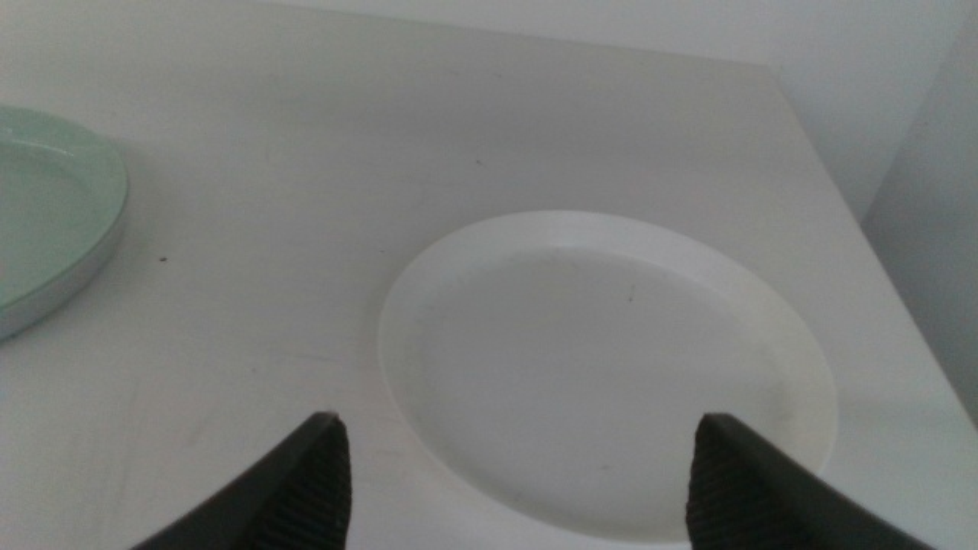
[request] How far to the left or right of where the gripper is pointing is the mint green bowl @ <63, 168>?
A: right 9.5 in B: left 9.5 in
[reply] B
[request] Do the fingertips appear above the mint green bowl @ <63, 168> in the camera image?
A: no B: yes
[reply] A
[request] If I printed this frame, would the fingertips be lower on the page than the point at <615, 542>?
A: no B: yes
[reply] A
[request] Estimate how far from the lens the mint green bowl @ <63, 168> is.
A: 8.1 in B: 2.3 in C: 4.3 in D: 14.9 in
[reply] D
